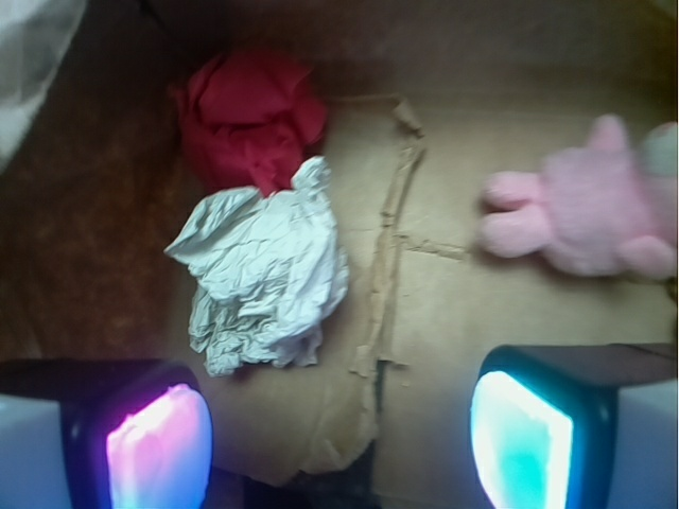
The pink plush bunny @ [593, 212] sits 10.0 centimeters from the camera.
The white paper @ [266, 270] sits 9.5 centimeters from the camera.
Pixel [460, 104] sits 14.1 centimeters from the camera.
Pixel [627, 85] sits 12.7 centimeters from the camera.
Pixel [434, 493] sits 11.5 centimeters from the camera.
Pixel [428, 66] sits 13.5 centimeters from the camera.
